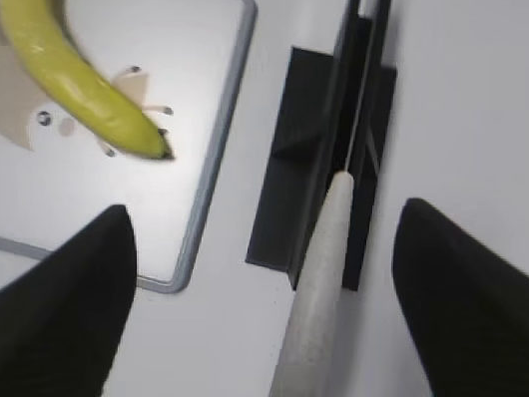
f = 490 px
Where is the deer drawing near 8,98 left-right relative to the gripper fingers, and how far? Close to 17.7 centimeters left.
Determine if the end effector, advanced 50 centimeters along its pointing direction, would still be short of the deer drawing near 8,98. no
